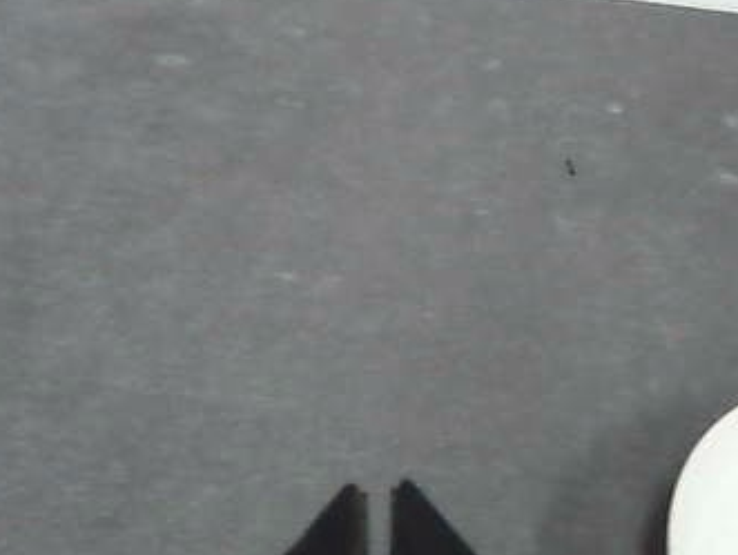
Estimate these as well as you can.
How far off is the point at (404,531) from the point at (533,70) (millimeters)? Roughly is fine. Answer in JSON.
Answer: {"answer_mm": 511}
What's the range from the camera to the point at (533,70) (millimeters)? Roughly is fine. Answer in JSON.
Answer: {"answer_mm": 588}
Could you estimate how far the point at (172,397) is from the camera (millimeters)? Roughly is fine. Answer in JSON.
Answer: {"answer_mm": 320}
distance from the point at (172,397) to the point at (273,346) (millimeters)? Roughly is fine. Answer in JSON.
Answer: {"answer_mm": 42}
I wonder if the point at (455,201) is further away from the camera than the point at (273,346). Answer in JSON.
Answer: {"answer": true}
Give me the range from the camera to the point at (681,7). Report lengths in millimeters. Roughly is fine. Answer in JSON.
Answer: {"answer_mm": 715}
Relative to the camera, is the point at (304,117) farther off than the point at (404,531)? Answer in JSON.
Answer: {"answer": true}
